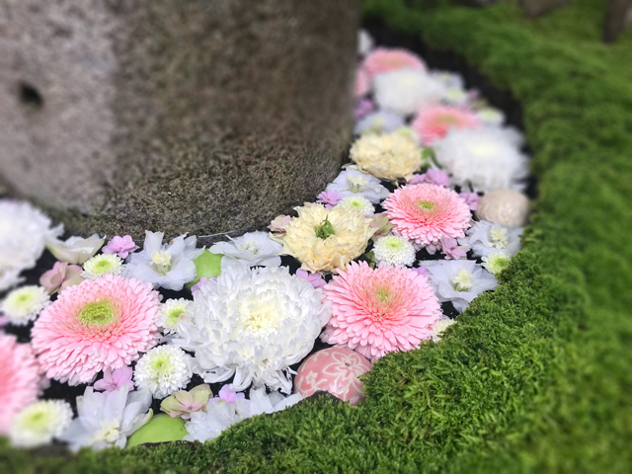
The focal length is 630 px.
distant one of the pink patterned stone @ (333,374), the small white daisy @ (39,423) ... The pink patterned stone
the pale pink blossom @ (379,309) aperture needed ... 8.7 cm
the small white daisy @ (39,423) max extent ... 4.5 cm
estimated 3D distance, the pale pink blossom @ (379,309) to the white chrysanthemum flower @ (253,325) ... 10.3 cm
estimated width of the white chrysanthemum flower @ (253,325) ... 12.4 cm
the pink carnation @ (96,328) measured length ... 10.3 cm
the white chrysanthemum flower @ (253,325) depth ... 48.8 cm
